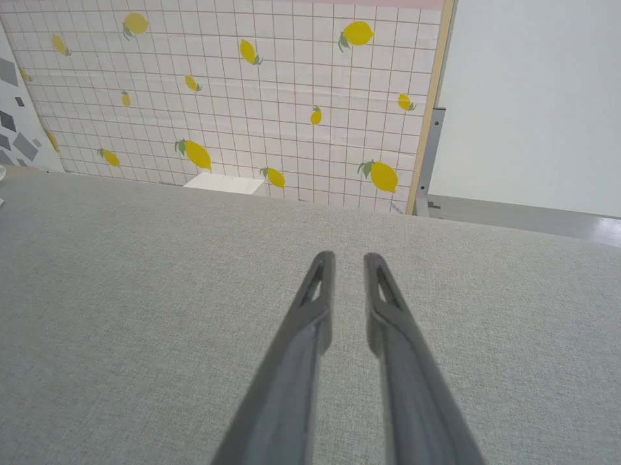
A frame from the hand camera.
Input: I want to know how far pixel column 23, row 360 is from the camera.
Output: 10.0 inches.
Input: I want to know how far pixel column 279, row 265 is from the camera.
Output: 13.3 inches.
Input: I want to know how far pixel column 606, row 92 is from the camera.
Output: 31.1 inches.
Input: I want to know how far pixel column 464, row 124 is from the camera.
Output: 37.0 inches.
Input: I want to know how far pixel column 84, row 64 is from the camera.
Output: 38.4 inches.
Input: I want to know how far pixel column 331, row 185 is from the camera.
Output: 38.7 inches.
